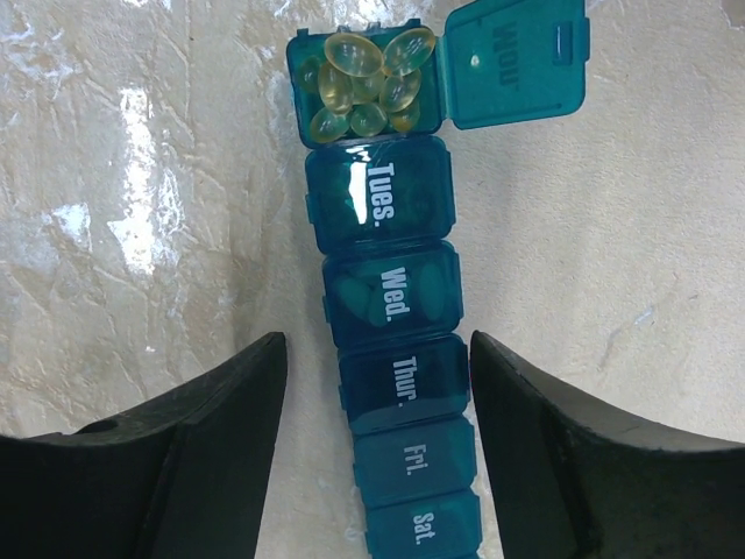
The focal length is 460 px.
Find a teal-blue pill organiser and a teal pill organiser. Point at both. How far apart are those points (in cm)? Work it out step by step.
Teal-blue pill organiser: at (425, 460), depth ≈ 14.8 cm
Teal pill organiser: at (378, 192), depth ≈ 12.2 cm
Difference across the image ≈ 8.3 cm
Depth difference = 14.8 - 12.2 = 2.6 cm
Distance = √(difference across the image² + depth difference²) = √(8.3² + 2.6²) = 8.7 cm
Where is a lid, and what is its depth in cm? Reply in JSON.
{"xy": [513, 57], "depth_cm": 10.1}
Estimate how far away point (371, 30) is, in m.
0.11
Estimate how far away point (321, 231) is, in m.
0.12
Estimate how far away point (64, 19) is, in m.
0.12
